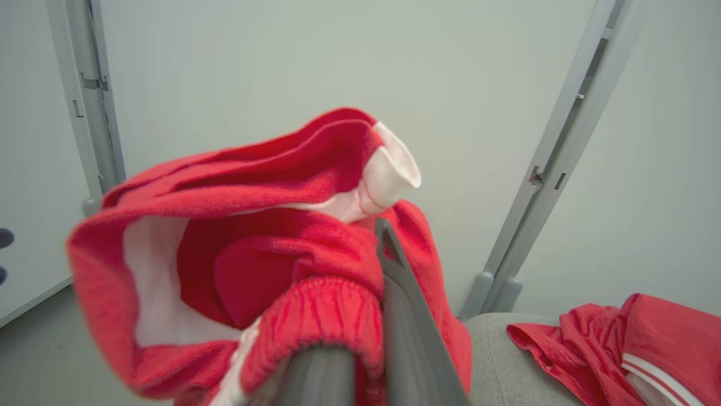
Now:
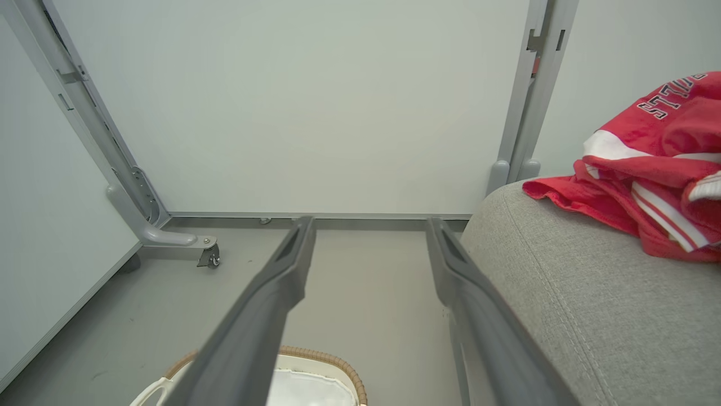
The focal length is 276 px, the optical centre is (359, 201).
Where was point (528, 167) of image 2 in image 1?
[511, 284]
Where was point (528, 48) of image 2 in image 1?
[530, 181]
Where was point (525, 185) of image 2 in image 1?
[509, 326]
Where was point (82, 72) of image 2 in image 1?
[105, 81]
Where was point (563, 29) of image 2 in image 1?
[564, 173]
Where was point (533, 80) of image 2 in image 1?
[529, 208]
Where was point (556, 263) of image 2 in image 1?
out of view
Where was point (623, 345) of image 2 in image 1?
out of view
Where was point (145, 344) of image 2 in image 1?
[66, 382]
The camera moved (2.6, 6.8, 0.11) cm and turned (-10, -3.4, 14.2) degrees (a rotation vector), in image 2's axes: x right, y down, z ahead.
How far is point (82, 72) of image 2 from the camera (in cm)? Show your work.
In image 1: (105, 81)
Lens distortion: too large to triangulate
Depth by eye ~ 61.6 cm
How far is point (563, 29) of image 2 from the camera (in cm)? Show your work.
In image 1: (564, 173)
Lens distortion: too large to triangulate
Depth by eye ~ 49.2 cm
